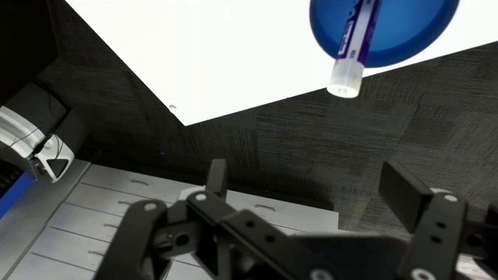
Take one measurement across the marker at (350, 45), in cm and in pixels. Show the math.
Physical span ≈ 1.6 cm
Edges: (340, 43), (367, 50)
Apparent span = √((367 − 340)² + (50 − 43)²) = 28 px
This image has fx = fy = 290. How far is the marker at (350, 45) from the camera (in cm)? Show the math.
Distance from the camera = focal length × physical span / apparent span = 290 × 1.6 / 28 = 16.6 cm
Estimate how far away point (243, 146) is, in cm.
152.0
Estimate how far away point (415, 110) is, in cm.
107.8
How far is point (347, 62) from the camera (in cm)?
16.7
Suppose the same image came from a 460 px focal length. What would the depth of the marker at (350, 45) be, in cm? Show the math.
Distance from the camera = focal length × physical span / apparent span = 460 × 1.6 / 28 = 26.3 cm
